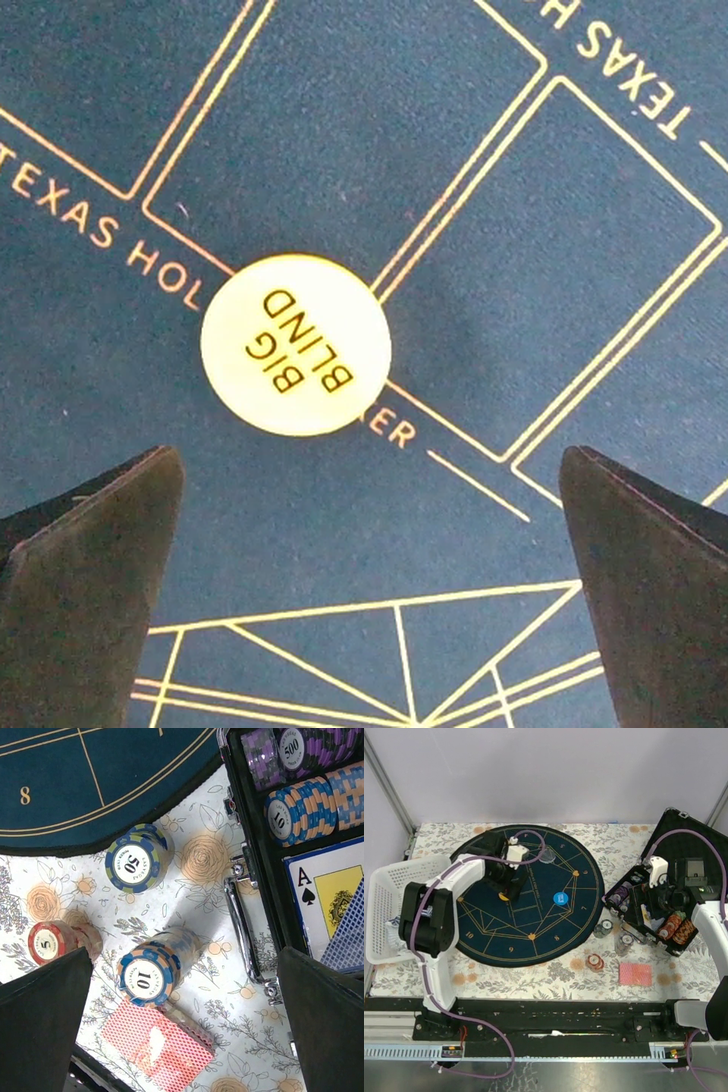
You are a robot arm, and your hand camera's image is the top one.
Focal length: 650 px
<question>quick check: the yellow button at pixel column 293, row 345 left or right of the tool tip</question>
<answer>Hmm, left.</answer>
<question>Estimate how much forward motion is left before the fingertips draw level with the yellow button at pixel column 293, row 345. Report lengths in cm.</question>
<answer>3.6 centimeters.</answer>
